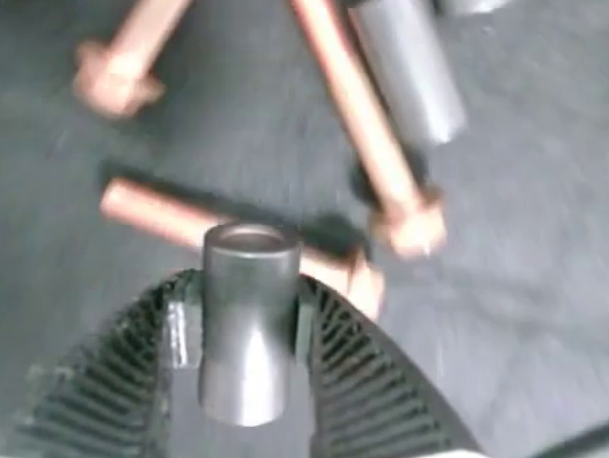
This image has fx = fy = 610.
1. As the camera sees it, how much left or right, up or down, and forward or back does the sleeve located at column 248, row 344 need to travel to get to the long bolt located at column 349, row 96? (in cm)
2.3 cm to the right, then 5.3 cm up, then 3.2 cm forward
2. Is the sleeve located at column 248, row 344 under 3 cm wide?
yes
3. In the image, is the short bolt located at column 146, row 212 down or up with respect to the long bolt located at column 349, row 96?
down
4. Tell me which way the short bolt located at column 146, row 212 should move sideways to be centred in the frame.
right
